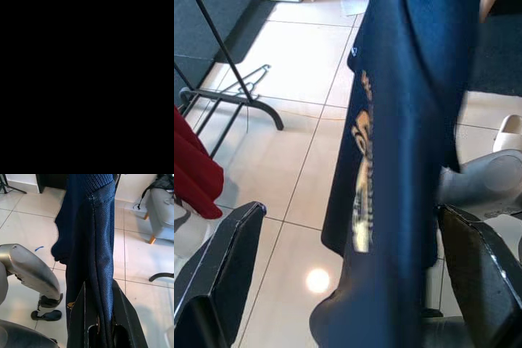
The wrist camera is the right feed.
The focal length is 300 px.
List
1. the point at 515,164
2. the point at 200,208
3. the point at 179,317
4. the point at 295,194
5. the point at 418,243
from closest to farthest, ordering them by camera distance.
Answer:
the point at 179,317 < the point at 418,243 < the point at 515,164 < the point at 200,208 < the point at 295,194

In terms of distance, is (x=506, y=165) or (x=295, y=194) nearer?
(x=506, y=165)

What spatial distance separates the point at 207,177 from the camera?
766mm

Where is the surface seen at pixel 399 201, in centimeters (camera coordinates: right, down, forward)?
(1.5, 0.8, 9.0)

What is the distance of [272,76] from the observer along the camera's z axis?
1.39 m

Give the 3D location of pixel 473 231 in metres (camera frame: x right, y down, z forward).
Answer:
(0.035, 0.016, 0.086)

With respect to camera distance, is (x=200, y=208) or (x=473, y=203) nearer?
(x=473, y=203)

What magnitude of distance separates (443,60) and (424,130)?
2.3cm

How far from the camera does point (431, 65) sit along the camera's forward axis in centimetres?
9.4

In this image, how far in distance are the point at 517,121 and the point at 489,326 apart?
1.22m

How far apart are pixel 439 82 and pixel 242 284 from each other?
84 millimetres

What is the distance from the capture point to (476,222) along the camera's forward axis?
0.09m

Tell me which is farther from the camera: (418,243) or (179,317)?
(418,243)

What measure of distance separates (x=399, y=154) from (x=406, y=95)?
0.062 ft

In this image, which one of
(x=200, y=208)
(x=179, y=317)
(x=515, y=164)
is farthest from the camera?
(x=200, y=208)

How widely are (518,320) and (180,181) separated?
764 millimetres

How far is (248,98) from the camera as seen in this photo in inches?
42.64

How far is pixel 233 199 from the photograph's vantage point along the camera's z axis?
42.24 inches

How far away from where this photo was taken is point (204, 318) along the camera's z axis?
6.5 centimetres

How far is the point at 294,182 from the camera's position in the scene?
1.09 metres

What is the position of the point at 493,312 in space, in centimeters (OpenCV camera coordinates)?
(3.6, 3.4, 7.5)

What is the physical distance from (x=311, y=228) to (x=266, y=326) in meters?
0.32

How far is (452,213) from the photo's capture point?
0.10 m
